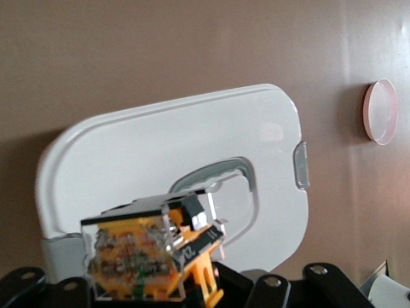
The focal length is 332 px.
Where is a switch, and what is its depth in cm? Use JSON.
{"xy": [143, 253], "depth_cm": 10.3}
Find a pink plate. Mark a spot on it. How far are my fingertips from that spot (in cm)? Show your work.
Where the fingertips would meet: pixel (181, 252), depth ~ 16.4 cm
Pink plate: pixel (380, 111), depth ~ 92.2 cm
Forward = object depth - fingertip depth = 92.2 - 16.4 = 75.8 cm
Right of the fingertips ~ 51.1 cm
Down from the fingertips ~ -10.7 cm
Straight-line distance = sqrt(forward**2 + right**2 + down**2) = sqrt(75.8**2 + 51.1**2 + (-10.7)**2) = 92.0 cm
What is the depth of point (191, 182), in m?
0.344
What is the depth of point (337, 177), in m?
0.797
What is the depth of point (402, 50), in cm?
102.4
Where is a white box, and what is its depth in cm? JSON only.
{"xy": [165, 145], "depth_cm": 32.3}
